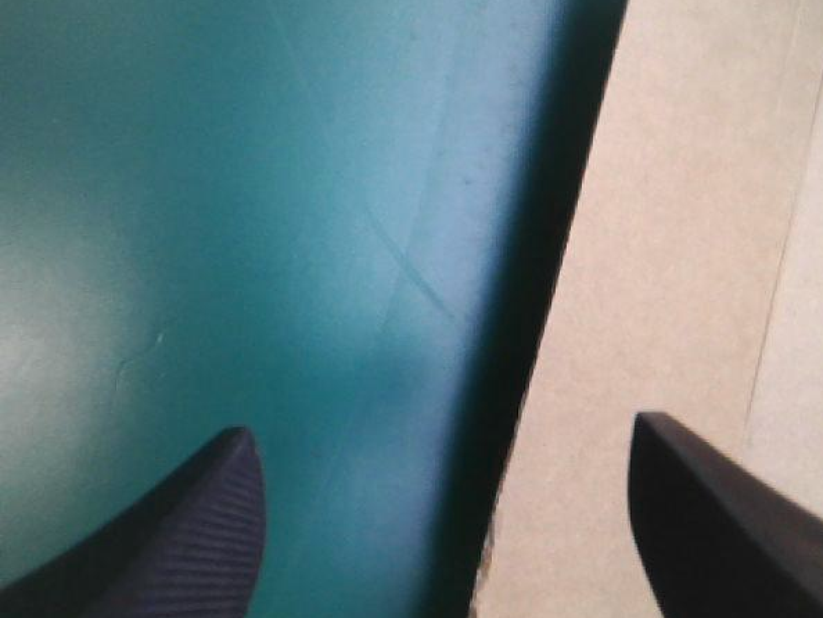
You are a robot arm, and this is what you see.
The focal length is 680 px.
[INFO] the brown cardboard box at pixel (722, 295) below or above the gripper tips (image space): Above
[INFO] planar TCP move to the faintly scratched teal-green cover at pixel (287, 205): Left by 0.046 m; up by 0.022 m
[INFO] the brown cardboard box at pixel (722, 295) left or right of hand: Right
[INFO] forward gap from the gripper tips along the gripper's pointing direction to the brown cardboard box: 0.125 m
